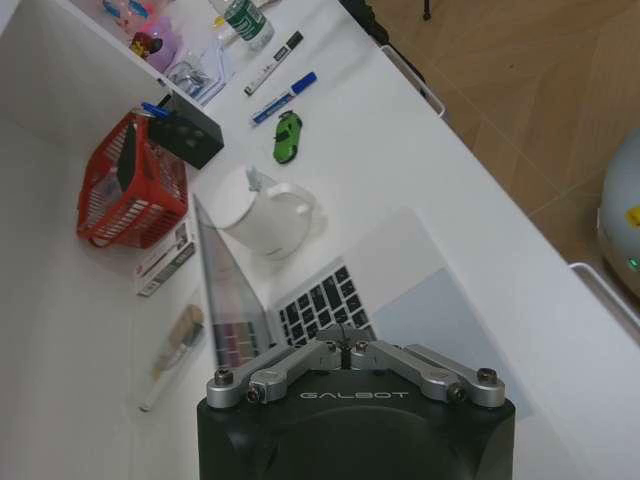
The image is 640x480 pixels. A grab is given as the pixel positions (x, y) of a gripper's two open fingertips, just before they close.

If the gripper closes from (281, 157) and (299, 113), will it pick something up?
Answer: No

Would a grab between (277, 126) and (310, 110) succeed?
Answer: Yes

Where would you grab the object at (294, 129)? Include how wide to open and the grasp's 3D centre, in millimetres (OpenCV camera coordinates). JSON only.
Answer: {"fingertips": [[270, 148], [310, 128]], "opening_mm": 78, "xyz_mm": [-49, -161, 593]}

